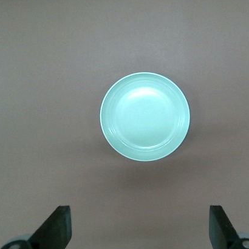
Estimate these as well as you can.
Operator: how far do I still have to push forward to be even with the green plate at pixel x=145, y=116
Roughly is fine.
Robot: 38 cm
